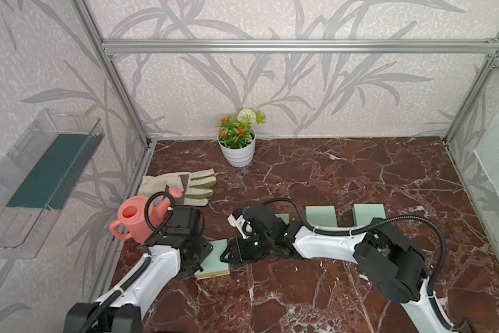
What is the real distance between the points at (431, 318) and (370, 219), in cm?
40.2
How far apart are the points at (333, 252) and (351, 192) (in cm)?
48.0
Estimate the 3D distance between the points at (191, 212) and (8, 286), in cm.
39.7
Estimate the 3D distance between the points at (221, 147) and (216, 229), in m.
0.272
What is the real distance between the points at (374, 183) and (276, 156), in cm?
36.5
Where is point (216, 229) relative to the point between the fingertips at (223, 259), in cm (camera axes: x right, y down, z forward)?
-4.5, -6.2, 11.6
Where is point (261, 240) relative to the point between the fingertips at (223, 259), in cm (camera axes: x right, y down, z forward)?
11.1, -7.4, -8.8
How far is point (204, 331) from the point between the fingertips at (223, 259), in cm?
17.9
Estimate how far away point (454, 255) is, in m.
0.934
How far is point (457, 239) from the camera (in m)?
0.969
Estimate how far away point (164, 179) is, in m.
1.096
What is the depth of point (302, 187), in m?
1.095
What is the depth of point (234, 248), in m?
0.807
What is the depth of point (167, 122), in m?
1.215
